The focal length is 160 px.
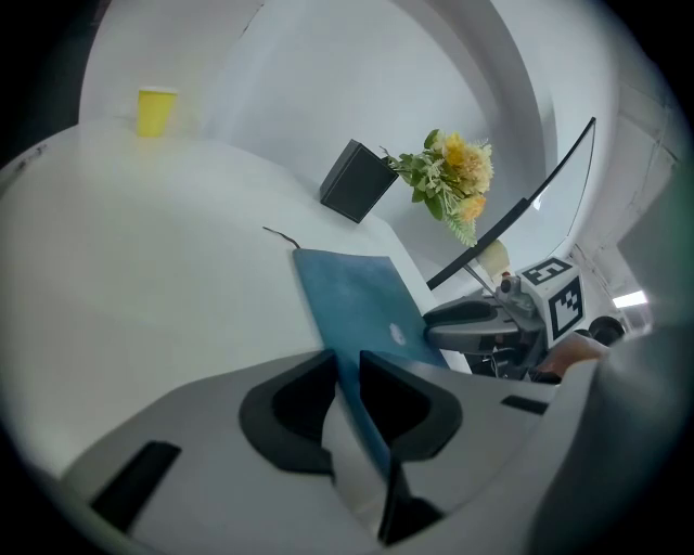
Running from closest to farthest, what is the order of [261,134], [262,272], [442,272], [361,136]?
[262,272] → [261,134] → [361,136] → [442,272]

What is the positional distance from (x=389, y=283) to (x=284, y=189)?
0.711 feet

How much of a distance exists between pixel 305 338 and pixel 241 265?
0.077 meters

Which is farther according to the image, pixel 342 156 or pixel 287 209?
pixel 342 156

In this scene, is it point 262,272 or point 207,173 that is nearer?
point 262,272

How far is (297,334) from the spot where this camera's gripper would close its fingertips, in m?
0.045

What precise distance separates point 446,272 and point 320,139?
614 millimetres

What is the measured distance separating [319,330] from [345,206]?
23.4 centimetres

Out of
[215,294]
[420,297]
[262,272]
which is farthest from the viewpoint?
[420,297]

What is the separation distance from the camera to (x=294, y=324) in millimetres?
114

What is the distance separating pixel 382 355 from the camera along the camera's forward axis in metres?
0.095

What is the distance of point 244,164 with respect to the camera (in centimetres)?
21.5

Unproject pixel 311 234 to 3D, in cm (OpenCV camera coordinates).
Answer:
(-4.5, -5.1, 20.0)

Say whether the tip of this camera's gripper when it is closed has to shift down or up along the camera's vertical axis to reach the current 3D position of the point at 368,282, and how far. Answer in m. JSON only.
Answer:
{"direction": "up", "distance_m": 0.045}

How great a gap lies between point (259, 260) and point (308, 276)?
4.6cm

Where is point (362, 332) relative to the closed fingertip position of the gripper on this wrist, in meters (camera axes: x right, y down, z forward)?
(0.006, -0.003, 0.027)

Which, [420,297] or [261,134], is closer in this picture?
[420,297]

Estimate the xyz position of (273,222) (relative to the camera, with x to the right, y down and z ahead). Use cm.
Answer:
(-8.3, -5.9, 17.1)

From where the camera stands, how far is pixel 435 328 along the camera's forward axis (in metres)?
0.166

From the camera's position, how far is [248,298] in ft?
0.346

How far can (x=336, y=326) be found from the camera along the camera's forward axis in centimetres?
13.1

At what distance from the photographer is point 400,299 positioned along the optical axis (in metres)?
0.190

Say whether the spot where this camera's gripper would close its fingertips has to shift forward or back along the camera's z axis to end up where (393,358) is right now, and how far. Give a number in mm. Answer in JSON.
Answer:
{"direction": "back", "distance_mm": 21}

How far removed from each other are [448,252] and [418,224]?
1.367 feet

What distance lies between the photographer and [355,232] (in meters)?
0.283

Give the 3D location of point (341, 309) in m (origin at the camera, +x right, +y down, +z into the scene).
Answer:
(-0.005, 0.030, 0.140)

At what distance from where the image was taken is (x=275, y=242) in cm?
15.5
